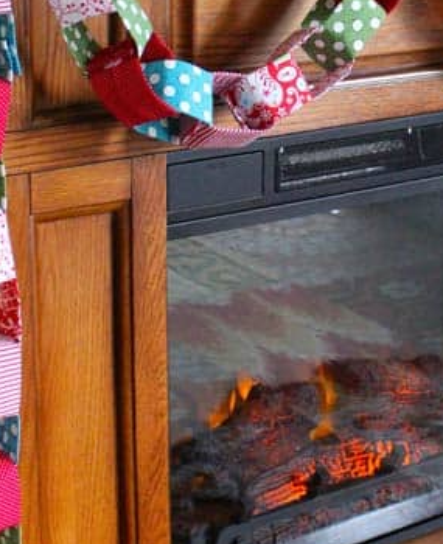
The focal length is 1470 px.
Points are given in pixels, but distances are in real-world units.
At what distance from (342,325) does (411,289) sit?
0.13 m

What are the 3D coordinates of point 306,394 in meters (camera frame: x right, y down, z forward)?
(0.12, 0.17, 2.09)

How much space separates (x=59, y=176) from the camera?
65.6 inches

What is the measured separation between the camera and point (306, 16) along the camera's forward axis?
174 centimetres

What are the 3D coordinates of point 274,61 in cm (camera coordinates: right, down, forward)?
(6, -23, 163)

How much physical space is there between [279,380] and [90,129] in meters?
0.55

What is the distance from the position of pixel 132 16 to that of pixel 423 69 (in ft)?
1.80

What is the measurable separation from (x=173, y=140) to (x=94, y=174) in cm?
10

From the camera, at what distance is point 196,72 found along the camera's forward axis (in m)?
1.57

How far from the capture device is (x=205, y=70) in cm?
169

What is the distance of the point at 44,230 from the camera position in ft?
5.51

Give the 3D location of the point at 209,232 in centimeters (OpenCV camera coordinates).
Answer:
(-2, -5, 181)

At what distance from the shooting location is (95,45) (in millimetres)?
1567

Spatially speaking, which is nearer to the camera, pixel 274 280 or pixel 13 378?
pixel 13 378

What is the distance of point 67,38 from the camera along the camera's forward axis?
156cm

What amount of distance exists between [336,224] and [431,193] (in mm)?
156

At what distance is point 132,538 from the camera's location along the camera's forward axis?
184 cm

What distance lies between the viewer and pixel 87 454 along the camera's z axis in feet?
5.85

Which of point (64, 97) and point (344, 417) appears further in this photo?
point (344, 417)

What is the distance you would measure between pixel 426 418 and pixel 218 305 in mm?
461

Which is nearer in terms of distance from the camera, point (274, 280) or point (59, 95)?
point (59, 95)
